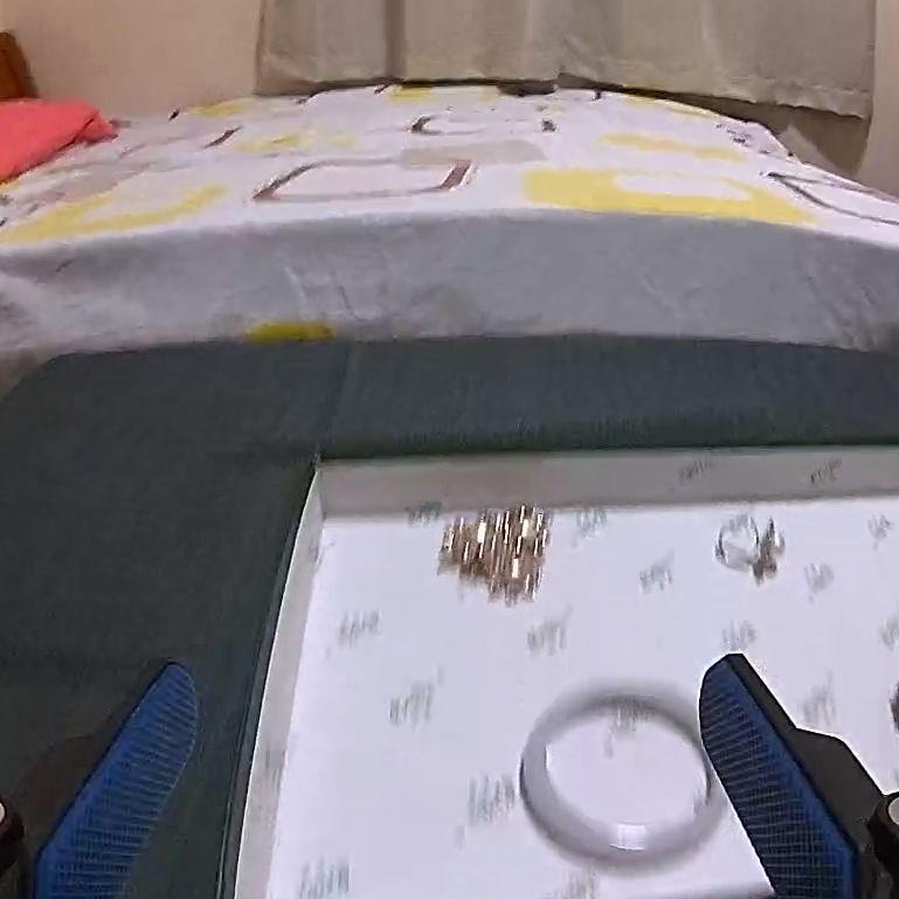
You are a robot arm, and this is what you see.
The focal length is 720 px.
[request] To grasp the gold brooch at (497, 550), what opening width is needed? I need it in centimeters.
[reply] about 4.6 cm
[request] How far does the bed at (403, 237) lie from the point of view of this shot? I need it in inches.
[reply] about 21.8 in
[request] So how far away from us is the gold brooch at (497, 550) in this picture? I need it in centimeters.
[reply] about 30.2 cm
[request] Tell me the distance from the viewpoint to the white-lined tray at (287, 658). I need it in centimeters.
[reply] about 24.7 cm
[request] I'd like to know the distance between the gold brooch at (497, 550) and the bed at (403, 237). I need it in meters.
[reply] about 0.341 m
